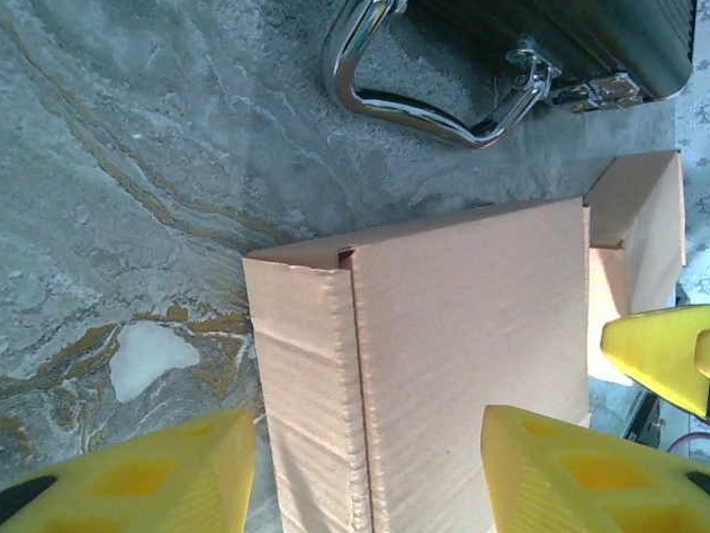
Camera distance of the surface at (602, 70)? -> 18.9 cm
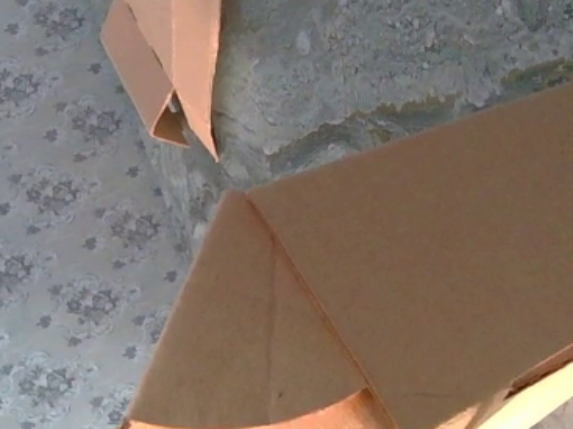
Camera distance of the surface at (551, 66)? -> 15.6 cm
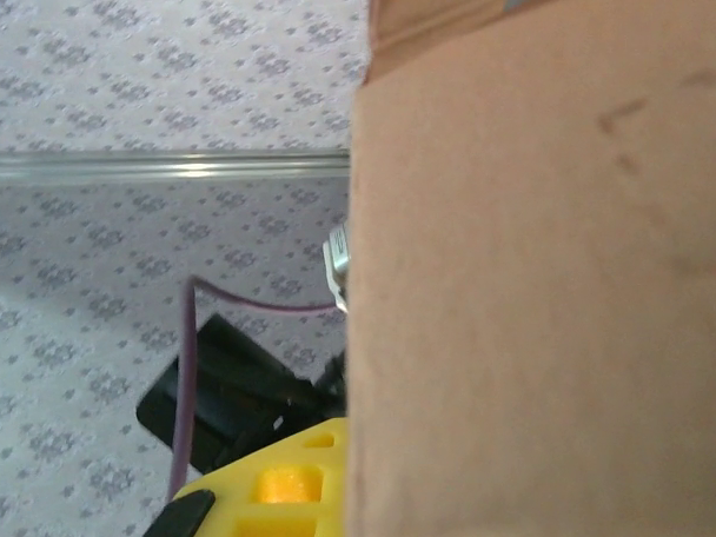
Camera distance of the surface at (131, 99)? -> 65.3 cm
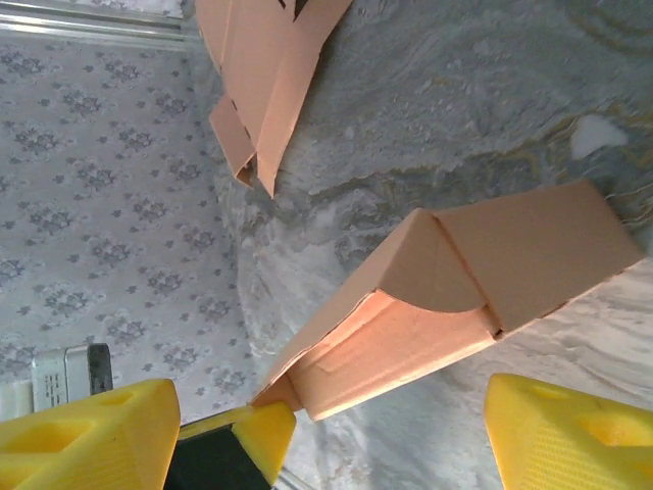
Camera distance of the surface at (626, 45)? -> 15.7 cm
